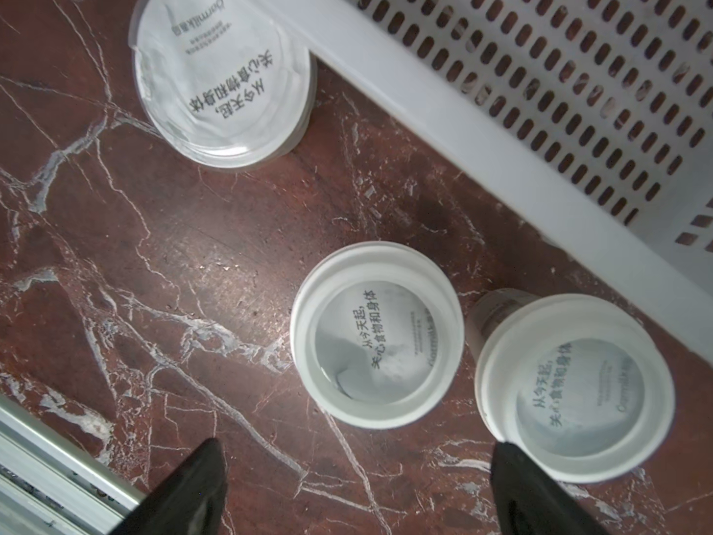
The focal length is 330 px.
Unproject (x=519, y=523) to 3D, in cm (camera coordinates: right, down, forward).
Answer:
(4.1, 6.0, 8.3)

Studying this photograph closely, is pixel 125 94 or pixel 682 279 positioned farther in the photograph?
pixel 125 94

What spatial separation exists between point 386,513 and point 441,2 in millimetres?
297

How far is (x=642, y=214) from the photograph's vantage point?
0.605 ft

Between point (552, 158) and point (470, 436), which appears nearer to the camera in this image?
point (552, 158)

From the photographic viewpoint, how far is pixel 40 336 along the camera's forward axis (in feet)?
0.721

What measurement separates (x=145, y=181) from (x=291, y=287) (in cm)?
10.6

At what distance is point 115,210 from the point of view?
0.665ft

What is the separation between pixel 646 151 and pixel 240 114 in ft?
0.684

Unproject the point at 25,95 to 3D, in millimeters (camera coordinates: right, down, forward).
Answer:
(-194, -93, 193)

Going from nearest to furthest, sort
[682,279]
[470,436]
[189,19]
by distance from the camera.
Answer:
[682,279], [189,19], [470,436]

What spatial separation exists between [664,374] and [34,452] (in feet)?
1.230

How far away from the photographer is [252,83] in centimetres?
13.5

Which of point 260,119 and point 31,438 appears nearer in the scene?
point 260,119

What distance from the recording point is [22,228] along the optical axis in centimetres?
20.7

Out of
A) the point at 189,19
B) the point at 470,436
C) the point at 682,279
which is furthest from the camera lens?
the point at 470,436

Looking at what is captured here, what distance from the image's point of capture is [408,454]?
0.733 feet

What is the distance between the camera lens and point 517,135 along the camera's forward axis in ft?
0.599

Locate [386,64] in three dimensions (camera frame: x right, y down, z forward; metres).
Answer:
(0.008, -0.048, 0.085)

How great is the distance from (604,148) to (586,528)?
7.21 inches

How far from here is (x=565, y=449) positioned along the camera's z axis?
0.138 metres

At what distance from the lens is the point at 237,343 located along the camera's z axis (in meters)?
0.214

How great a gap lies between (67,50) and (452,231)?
0.789 feet
